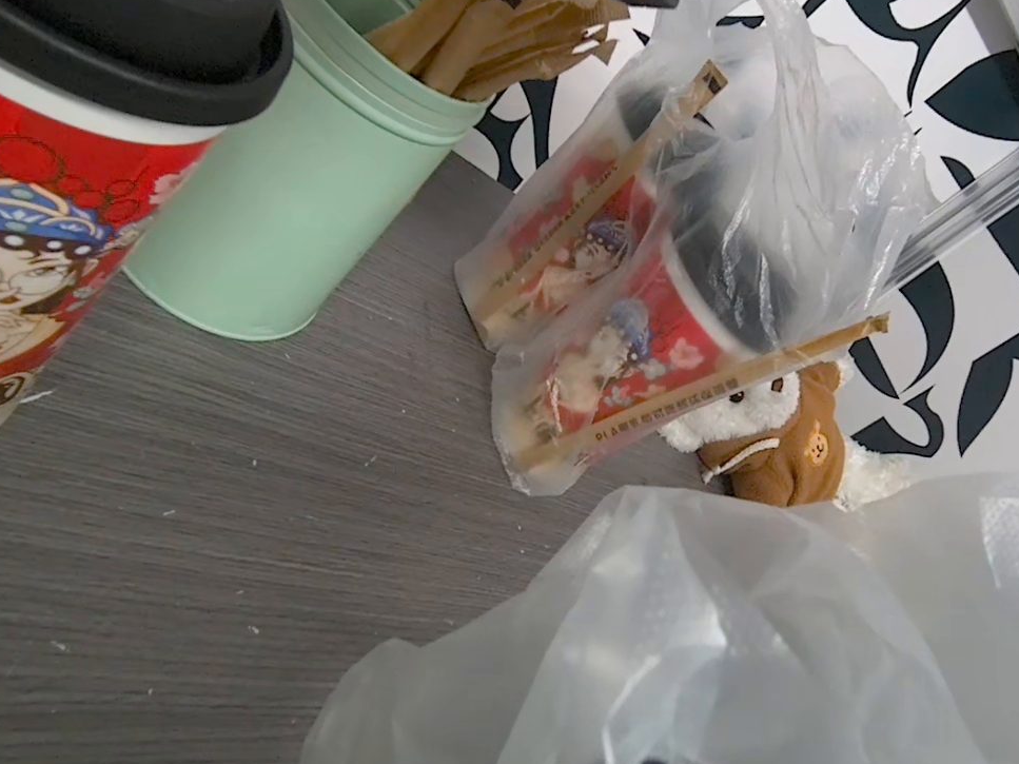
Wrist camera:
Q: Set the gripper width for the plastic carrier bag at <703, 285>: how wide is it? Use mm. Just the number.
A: 168
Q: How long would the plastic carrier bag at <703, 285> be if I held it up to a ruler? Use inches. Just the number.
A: 10.3
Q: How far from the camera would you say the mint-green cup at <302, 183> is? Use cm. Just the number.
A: 27.9
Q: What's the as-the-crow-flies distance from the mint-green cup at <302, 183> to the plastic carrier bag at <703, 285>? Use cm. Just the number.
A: 18.3
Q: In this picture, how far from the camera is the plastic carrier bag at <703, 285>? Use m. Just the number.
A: 0.349
